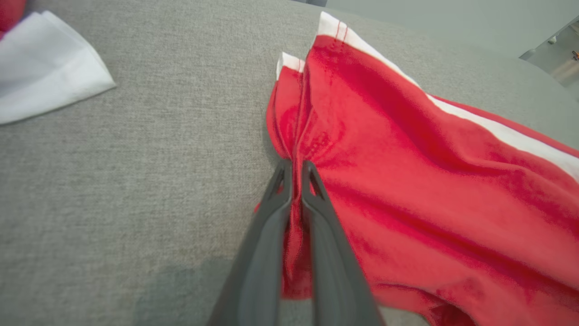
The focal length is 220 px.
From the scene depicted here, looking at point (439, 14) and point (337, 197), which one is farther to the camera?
point (439, 14)

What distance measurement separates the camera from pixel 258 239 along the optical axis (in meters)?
0.061

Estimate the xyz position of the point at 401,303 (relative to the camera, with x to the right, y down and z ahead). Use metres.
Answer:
(0.050, 0.064, 0.094)

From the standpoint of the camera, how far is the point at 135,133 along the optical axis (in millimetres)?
101

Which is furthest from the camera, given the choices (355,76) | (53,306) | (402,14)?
(402,14)

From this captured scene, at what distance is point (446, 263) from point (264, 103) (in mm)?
123

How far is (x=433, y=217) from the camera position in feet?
0.347

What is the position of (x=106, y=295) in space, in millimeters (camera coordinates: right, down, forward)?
(-63, 48, 73)

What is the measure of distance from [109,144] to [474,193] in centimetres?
19.4

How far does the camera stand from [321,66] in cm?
13.1

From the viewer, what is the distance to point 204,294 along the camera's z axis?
8.1 cm

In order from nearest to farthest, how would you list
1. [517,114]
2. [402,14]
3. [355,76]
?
[355,76] → [517,114] → [402,14]

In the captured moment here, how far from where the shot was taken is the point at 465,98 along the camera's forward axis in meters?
0.197

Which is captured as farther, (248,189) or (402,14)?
(402,14)

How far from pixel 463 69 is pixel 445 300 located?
24.3 cm

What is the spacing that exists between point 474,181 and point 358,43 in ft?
0.359

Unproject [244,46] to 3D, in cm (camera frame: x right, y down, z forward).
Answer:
(-3.0, -7.5, 15.1)

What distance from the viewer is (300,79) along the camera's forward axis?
128mm

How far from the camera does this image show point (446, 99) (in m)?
0.184

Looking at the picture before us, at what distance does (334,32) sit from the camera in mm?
126

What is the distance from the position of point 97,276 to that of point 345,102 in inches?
5.33

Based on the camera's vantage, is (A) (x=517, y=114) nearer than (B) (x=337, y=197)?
No

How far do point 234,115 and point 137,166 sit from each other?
0.051 meters
